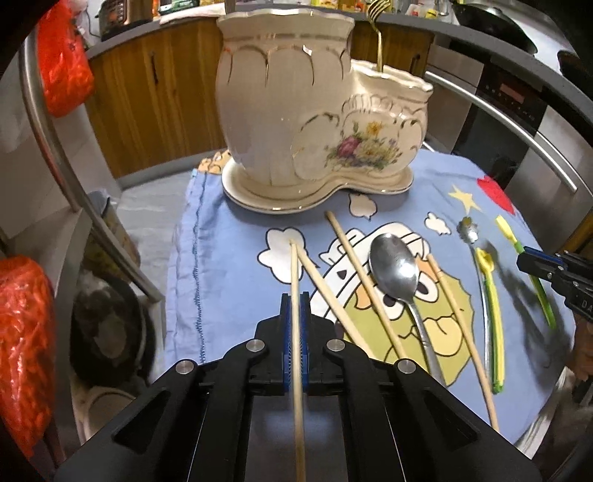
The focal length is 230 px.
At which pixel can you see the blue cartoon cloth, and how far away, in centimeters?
[230,259], 15.9 centimeters

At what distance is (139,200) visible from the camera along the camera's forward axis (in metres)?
0.911

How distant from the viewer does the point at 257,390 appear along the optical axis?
0.200 feet

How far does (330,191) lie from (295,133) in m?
0.068

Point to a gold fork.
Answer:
[377, 33]

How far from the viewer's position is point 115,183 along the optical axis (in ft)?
2.883

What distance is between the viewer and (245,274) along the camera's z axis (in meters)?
0.154

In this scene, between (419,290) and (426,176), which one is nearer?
(419,290)

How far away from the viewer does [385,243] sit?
0.529 feet

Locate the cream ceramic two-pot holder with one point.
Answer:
(289, 111)

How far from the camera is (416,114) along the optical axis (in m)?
0.132

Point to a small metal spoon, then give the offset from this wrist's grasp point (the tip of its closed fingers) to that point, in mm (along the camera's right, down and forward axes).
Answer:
(467, 230), offset (177, -50, 57)

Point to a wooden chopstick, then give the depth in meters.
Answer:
[294,267], 0.154 meters

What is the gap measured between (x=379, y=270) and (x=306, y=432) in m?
0.116

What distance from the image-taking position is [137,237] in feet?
2.570

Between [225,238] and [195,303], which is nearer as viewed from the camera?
[195,303]

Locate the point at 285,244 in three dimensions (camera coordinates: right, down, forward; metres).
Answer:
(-0.008, 0.000, 0.171)

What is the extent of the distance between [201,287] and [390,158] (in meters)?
0.169

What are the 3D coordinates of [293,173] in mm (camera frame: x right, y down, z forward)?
(-2, -48, 147)

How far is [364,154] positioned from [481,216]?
187mm

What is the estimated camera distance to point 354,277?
0.520 ft
